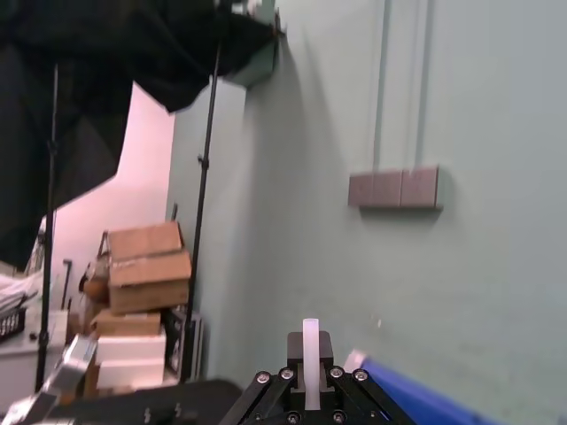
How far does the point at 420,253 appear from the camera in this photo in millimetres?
777

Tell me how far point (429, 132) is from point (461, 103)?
87mm

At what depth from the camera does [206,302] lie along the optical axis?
176.7cm

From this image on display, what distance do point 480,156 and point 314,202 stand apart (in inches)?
20.56

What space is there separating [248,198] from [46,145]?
730 mm

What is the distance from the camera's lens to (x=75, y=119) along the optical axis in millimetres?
1167

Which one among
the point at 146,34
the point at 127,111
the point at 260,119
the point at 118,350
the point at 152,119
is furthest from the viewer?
the point at 152,119

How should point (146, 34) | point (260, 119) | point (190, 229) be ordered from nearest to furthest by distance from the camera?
point (146, 34), point (260, 119), point (190, 229)

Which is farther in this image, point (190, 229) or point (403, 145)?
point (190, 229)

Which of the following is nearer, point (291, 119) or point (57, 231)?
point (291, 119)

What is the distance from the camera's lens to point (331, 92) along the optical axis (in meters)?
1.083

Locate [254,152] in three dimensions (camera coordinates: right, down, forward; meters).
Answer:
(-0.137, -0.277, 1.477)

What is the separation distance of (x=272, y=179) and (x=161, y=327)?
3.401 feet

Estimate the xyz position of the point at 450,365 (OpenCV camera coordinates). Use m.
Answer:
(0.329, 0.297, 0.697)

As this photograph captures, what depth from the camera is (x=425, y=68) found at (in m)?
0.804

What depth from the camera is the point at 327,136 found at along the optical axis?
108.6 centimetres

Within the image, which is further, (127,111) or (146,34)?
(127,111)

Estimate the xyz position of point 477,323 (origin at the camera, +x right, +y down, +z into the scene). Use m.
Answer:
(0.364, 0.201, 0.659)

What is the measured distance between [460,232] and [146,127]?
2.338 metres

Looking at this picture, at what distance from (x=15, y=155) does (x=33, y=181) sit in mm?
88

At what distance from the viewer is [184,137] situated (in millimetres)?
2348

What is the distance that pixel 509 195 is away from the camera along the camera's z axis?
0.633 m

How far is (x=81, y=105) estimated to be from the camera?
117.1cm
